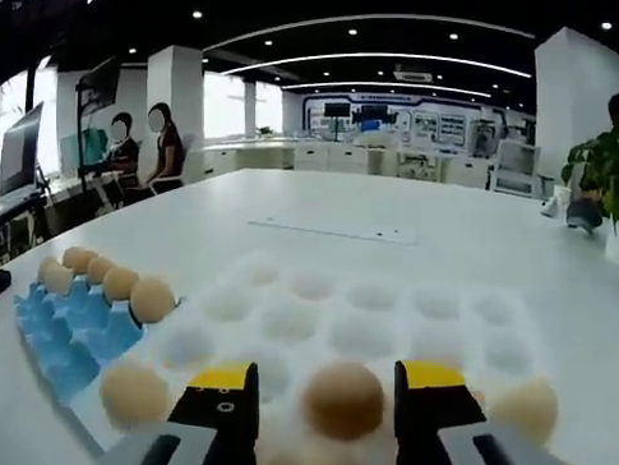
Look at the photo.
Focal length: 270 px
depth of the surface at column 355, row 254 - 36 cm
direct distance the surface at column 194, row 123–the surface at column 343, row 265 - 477 cm
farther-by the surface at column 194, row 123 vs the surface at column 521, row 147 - 213 cm
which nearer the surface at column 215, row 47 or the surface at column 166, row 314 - the surface at column 166, row 314
